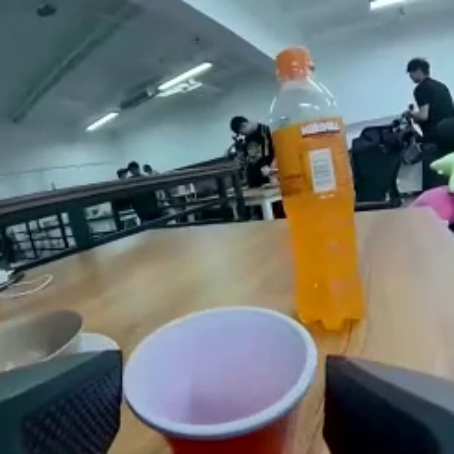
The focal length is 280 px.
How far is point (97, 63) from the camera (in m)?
4.443
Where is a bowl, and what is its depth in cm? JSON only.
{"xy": [17, 343], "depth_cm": 22.5}
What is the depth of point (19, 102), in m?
5.070
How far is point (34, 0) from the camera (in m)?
2.486
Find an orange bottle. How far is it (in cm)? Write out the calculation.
Location: (317, 217)
Endpoints: (281, 195), (353, 185)
Apparent size = √((353 - 281)² + (195 - 185)²) = 73 px
Actual size ≈ 5.8 cm
Depth = focal length × actual size / apparent size = 280 × 5.8 / 73 = 22.2 cm
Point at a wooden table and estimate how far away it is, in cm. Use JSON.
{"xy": [443, 301], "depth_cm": 21.9}
